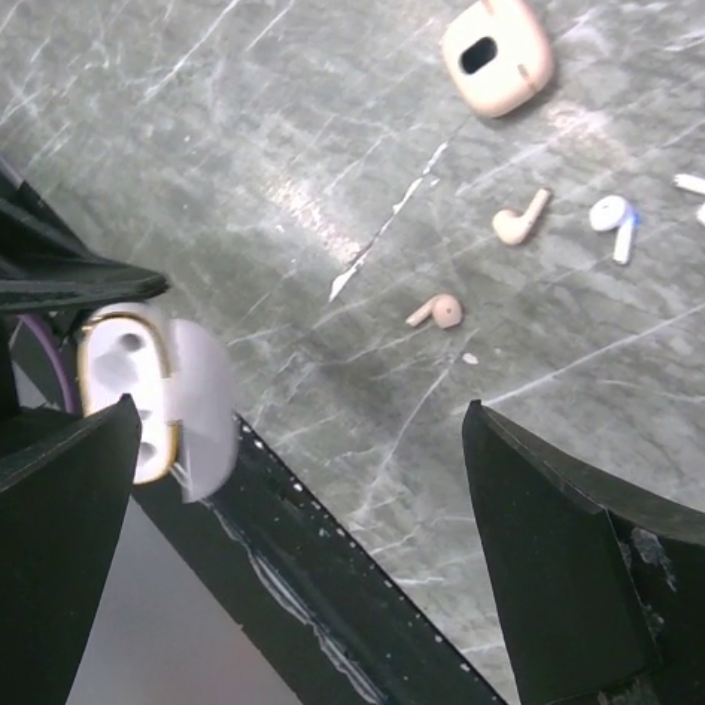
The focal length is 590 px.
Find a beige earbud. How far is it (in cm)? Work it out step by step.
Pixel: (511, 227)
Endpoints: (496, 234), (542, 209)
Size in the image = sqrt((542 - 496)**2 + (234 - 209)**2) = 52 px
Real size ~ 2.4 cm
Depth = focal length * real size / size in the image = 590 * 2.4 / 52 = 27.2 cm
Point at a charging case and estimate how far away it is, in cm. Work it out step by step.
Pixel: (145, 355)
Endpoints: (148, 306), (165, 474)
Size in the image = sqrt((165 - 148)**2 + (474 - 306)**2) = 169 px
Real size ~ 4.5 cm
Depth = focal length * real size / size in the image = 590 * 4.5 / 169 = 15.7 cm
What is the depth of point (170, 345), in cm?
15.4
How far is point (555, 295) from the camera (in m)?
0.293
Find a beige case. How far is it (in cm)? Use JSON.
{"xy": [495, 48], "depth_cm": 27.1}
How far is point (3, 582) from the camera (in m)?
0.087
